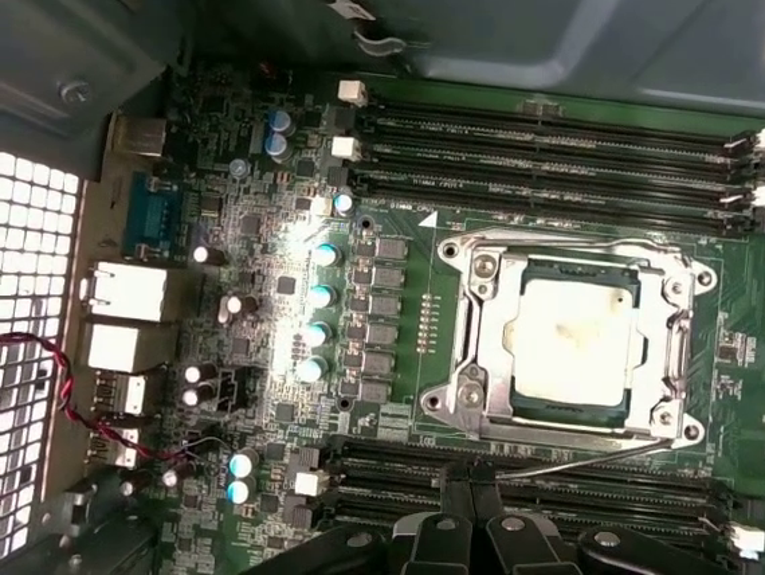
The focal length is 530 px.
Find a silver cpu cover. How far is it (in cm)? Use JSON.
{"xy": [573, 332], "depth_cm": 18.7}
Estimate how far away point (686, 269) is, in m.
0.191
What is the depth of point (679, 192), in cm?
19.5
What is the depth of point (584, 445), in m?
0.191
